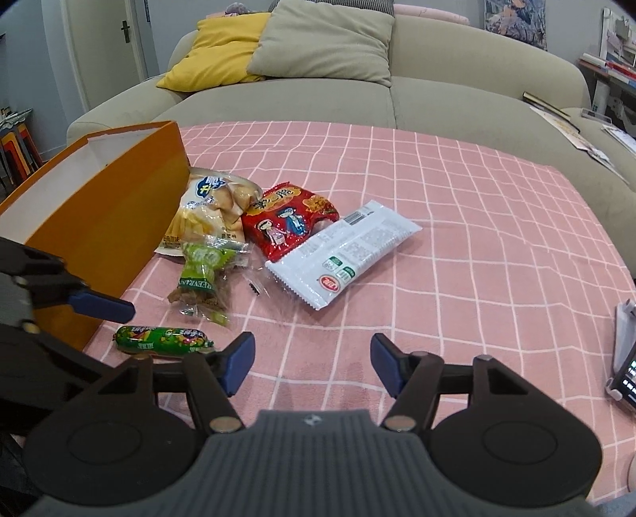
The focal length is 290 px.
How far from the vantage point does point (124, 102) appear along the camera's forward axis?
0.72 metres

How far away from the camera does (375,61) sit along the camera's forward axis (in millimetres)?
739

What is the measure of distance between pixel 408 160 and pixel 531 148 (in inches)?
13.77

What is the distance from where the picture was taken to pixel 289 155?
1.341 ft

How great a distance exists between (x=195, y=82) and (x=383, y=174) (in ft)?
2.74

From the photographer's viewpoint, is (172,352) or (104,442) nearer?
(104,442)

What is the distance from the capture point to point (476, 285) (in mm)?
237

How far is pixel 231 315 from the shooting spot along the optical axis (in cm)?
23.2

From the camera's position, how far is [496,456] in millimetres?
42

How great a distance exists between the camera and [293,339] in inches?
8.47

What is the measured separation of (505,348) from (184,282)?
0.26m

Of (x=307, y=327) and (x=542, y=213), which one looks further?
(x=542, y=213)

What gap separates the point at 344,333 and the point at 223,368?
132mm

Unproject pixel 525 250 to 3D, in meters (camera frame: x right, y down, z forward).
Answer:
(0.226, -0.019, 0.259)

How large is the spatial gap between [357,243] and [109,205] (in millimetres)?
220

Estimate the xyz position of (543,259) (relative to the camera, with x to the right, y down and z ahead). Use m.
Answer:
(0.247, -0.010, 0.251)

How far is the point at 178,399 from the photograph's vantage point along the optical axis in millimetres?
173

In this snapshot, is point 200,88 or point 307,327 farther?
point 200,88

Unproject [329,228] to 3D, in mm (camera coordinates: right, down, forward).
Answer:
(14, -34, 256)

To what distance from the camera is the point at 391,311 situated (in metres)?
0.23

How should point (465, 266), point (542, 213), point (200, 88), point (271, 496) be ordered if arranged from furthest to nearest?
point (200, 88) → point (542, 213) → point (465, 266) → point (271, 496)

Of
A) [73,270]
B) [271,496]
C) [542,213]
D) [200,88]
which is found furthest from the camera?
[200,88]

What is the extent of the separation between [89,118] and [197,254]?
87.9 cm
